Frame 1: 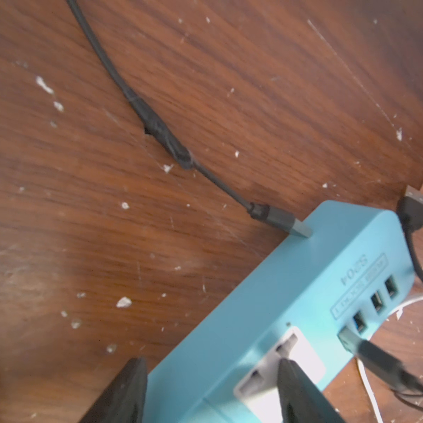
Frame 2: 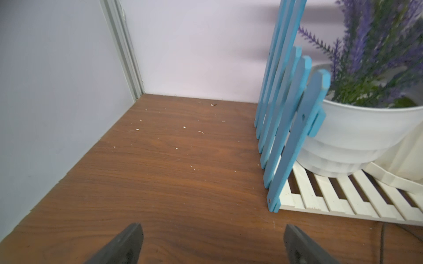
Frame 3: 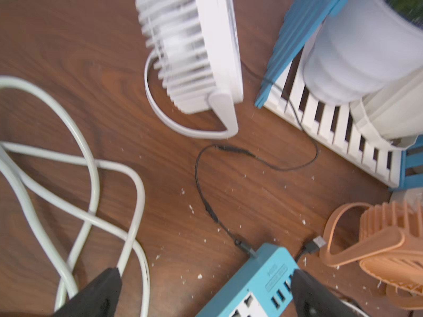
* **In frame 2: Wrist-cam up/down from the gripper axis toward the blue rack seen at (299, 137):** up
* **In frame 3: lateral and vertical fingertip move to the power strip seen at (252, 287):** right by 2.1 inches / down by 4.3 inches
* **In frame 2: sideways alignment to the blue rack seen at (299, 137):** right by 3.6 inches
